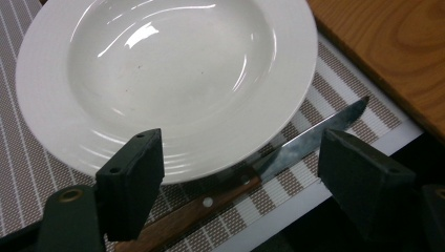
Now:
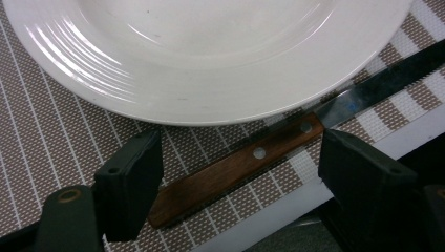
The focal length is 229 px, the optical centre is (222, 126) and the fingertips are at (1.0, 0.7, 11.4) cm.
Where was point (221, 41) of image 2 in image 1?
[182, 113]
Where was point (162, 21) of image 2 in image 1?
[136, 98]
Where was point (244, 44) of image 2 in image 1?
[199, 115]
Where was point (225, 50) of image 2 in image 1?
[184, 121]
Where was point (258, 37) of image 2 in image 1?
[210, 109]
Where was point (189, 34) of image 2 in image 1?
[157, 107]
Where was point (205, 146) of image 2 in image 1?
[170, 202]
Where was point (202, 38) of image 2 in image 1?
[166, 111]
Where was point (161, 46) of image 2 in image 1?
[135, 119]
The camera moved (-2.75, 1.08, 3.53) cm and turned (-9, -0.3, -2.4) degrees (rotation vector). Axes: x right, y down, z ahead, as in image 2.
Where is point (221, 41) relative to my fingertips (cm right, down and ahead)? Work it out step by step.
In image 1: (182, 113)
Lens distortion: small
Corrected for the turn = (182, 113) rotated by (9, 0.3, 2.4) degrees = (184, 75)
Shift in x = 184 - 221 = -37 px
Pixels from centre = 184 - 222 = -38 px
Depth = (focal length * move right - pixels from centre * move ahead) / shift = (229 * (-2.75) - (-38) * 3.53) / (-37) = (-629.75 - (-134.14)) / (-37) = -495.61 / (-37) = 13.4 cm
Right of the camera = (x - centre x) * depth / focal length = (221 - 222) * 13.4 / 229 = -0.1 cm
Down from the camera = (y - centre y) * depth / focal length = (41 - 126) * 13.4 / 229 = -5.0 cm
Offset = (right, down, depth) - fingertips = (-0.1, -5.0, 13.4) - (1.0, 0.7, 11.4) = (-1.1, -5.7, 2.0) cm
Between the fingers? no
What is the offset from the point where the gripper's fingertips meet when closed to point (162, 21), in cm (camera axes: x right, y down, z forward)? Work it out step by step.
In image 1: (136, 98)
Lens distortion: small
Corrected for the turn = (136, 98) rotated by (9, 0.3, 2.4) degrees = (137, 57)
Shift in y = 57 - 21 = 36 px
Pixels from centre = 57 - 126 = -69 px
Depth = (focal length * move down - pixels from centre * move ahead) / shift = (229 * 1.08 - (-69) * 3.53) / 36 = (247.32 - (-243.57)) / 36 = 490.89 / 36 = 13.6 cm
Right of the camera = (x - centre x) * depth / focal length = (162 - 222) * 13.6 / 229 = -3.6 cm
Down from the camera = (y - centre y) * depth / focal length = (21 - 126) * 13.6 / 229 = -6.2 cm
Offset = (right, down, depth) - fingertips = (-3.6, -6.2, 13.6) - (1.0, 0.7, 11.4) = (-4.6, -6.9, 2.2) cm
Between the fingers? no
